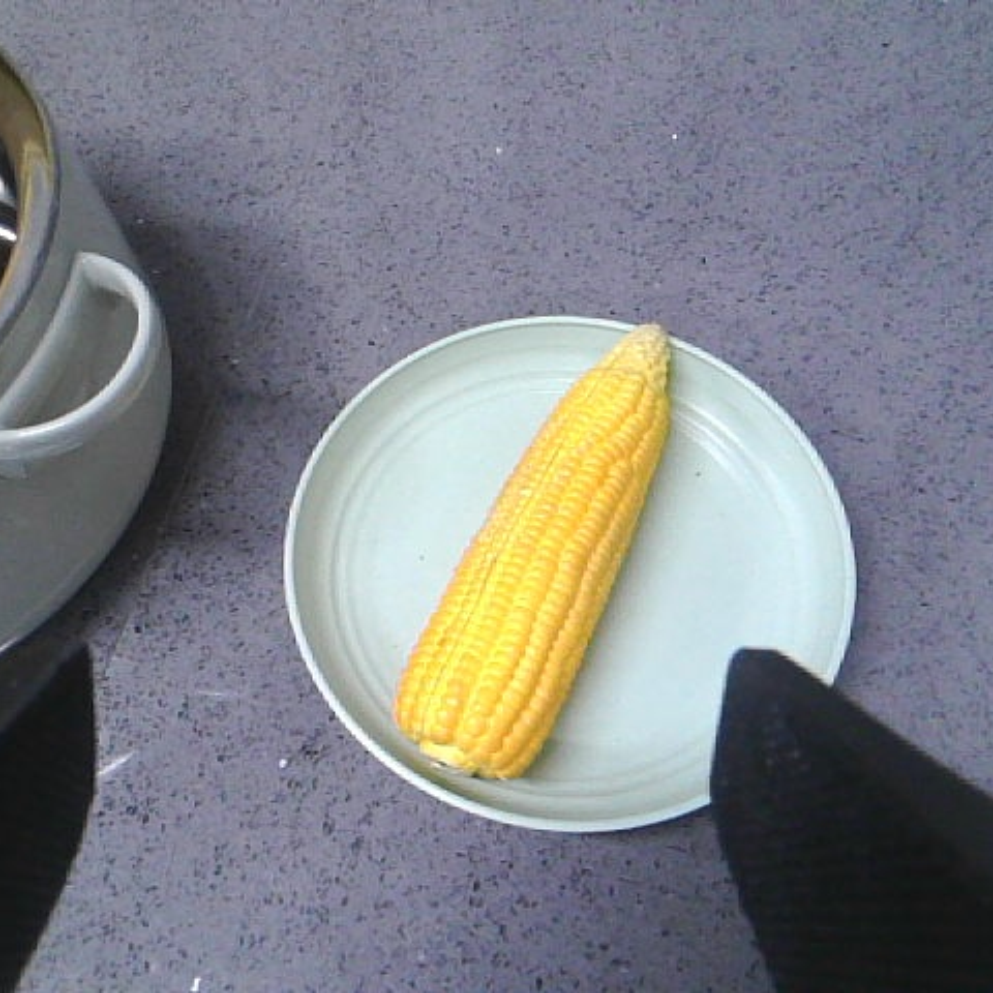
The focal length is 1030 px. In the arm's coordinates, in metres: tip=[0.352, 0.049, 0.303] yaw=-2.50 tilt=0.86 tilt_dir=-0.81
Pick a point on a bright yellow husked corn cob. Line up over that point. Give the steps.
Bright yellow husked corn cob: at (503, 642)
Where the gripper would land: (499, 903)
Offset right in the picture ~ 0.005 m
Offset up in the picture ~ 0.072 m
Picture right, in the arm's axes = (cos(yaw), sin(yaw)) = (cos(-2.50), sin(-2.50)) = (-0.801, -0.598)
Picture up, in the arm's axes = (-sin(yaw), cos(yaw)) = (0.598, -0.801)
Move = offset right * picture right + offset up * picture up = 0.005 * (-0.801, -0.598) + 0.072 * (0.598, -0.801) = (0.039, -0.061) m
New position = tip + move = (0.352, 0.049) + (0.039, -0.061) = (0.391, -0.012) m
Distance to move = sqrt(0.039**2 + (-0.061)**2) = 0.072 m
Lined up before moving (within 0.02 m)? 0.072 >= 0.02, so no
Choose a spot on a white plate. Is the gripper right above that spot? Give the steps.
White plate: at (741, 559)
Where the gripper would land: (499, 903)
Offset right in the picture ~ 0.091 m
Offset up in the picture ~ 0.113 m
Picture right, in the arm's axes = (cos(yaw), sin(yaw)) = (cos(-2.50), sin(-2.50)) = (-0.801, -0.598)
Picture up, in the arm's axes = (-sin(yaw), cos(yaw)) = (0.598, -0.801)
Move = offset right * picture right + offset up * picture up = 0.091 * (-0.801, -0.598) + 0.113 * (0.598, -0.801) = (-0.005, -0.145) m
New position = tip + move = (0.352, 0.049) + (-0.005, -0.145) = (0.347, -0.096) m
Distance to move = sqrt((-0.005)**2 + (-0.145)**2) = 0.145 m
Lined up (within 0.02 m)? 0.145 >= 0.02, so no
